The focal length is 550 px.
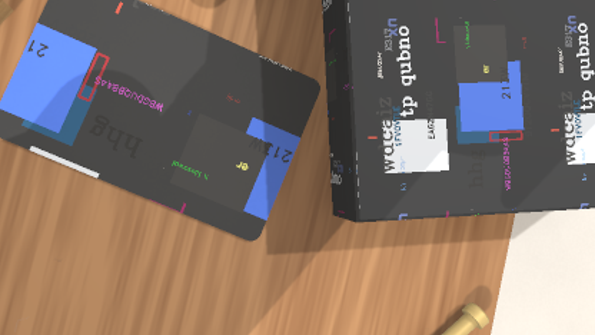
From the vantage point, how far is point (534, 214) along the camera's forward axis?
188mm

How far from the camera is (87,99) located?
0.158 meters

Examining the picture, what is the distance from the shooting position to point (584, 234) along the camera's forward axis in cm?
19.2

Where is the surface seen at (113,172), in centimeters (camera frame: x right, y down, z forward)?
(-5.5, 0.1, 15.9)

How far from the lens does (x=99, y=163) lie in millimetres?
158

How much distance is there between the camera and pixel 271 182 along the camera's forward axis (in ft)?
0.555

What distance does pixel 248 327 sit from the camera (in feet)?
0.553

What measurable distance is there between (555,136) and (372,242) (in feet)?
0.198

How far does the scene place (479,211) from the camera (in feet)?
0.514

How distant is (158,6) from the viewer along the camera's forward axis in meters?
0.163

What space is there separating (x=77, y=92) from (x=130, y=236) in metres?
0.046

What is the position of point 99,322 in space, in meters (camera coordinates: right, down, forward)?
(-0.058, 0.046, 0.159)

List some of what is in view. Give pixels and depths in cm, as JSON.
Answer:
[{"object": "card", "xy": [156, 106], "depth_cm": 16.2}, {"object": "box", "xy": [469, 69], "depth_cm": 15.6}]
